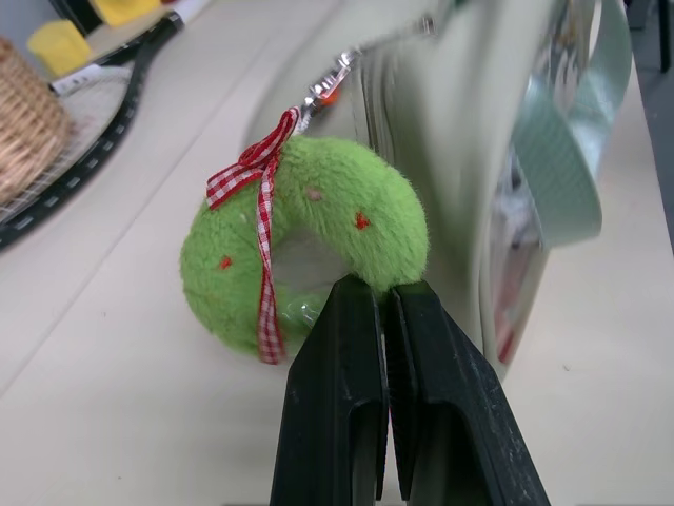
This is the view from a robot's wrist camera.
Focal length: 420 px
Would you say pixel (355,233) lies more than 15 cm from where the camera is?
No
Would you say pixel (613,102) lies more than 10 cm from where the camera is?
Yes
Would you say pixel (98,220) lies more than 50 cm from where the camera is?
No
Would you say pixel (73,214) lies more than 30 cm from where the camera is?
Yes
